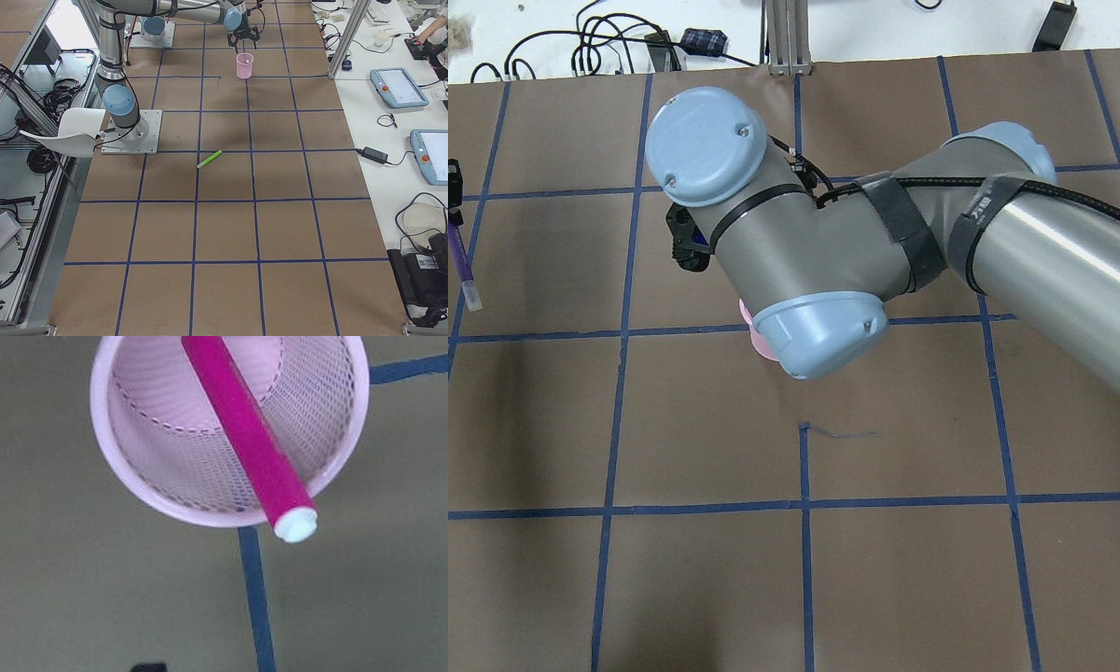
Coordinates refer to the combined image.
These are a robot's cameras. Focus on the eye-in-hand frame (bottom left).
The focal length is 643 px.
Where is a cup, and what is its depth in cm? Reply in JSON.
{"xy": [143, 474], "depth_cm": 21.2}
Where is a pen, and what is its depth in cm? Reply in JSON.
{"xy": [245, 430], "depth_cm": 22.3}
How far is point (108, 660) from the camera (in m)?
0.33
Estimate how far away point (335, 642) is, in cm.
37.4
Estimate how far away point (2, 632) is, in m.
0.31
